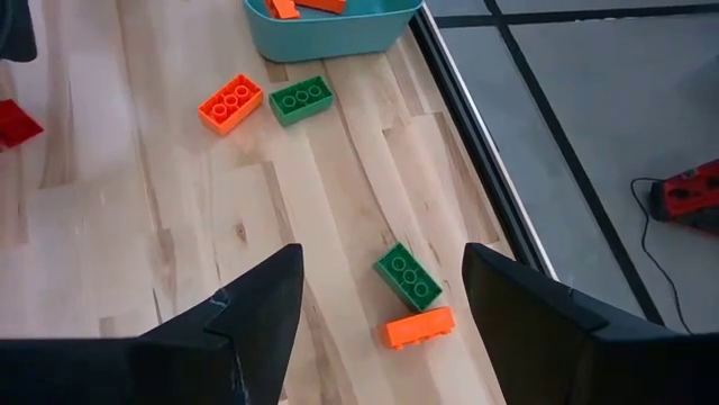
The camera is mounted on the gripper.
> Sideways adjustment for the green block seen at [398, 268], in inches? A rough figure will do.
Right by 1 in.
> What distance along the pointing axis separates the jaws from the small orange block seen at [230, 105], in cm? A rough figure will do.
Roughly 29 cm.
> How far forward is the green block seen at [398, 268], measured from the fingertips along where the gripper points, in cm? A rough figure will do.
Roughly 21 cm.
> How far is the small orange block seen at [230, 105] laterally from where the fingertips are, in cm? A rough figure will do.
Left by 14 cm.
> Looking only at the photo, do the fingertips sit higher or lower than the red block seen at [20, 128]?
Lower.
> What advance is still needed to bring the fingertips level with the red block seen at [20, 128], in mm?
Roughly 240 mm.
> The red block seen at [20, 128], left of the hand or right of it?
Left.
